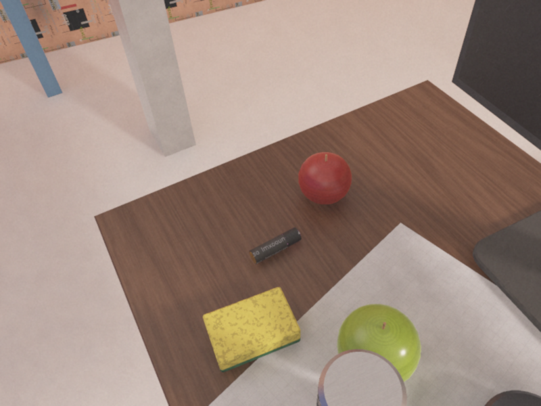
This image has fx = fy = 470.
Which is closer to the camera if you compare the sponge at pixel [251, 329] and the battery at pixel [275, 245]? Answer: The sponge.
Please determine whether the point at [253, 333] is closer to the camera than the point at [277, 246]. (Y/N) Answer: Y.
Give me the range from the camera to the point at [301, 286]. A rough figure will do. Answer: 22 in.
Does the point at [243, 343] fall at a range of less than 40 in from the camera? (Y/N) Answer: Y.
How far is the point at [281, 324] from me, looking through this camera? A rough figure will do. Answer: 19 in.
